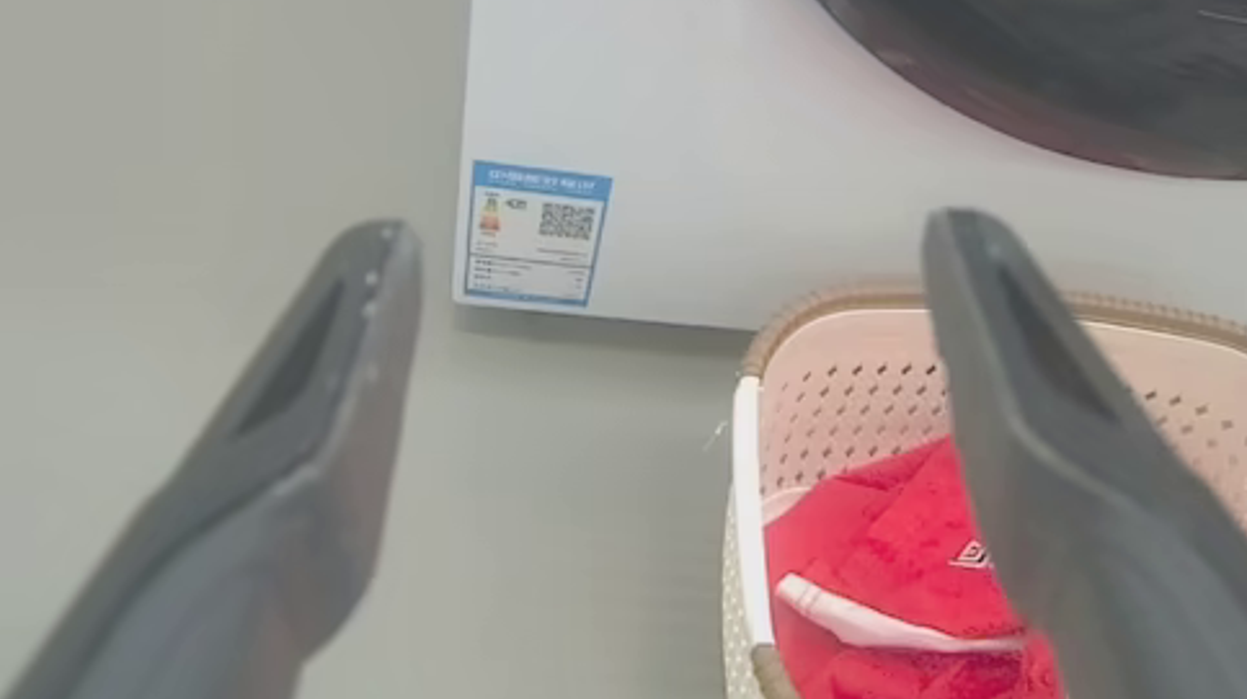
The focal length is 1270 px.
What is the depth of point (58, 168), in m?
0.758
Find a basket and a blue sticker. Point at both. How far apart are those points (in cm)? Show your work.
Basket: at (840, 403), depth ≈ 63.6 cm
Blue sticker: at (530, 202), depth ≈ 64.1 cm
Gap in the image plane ≈ 18.5 cm
Depth gap = 64.1 − 63.6 = 0.5 cm
Straight-line distance = √(gap in the image plane² + depth gap²) = √(18.5² + 0.5²) = 18.5 cm
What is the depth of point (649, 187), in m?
0.629
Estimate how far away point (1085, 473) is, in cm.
7.9
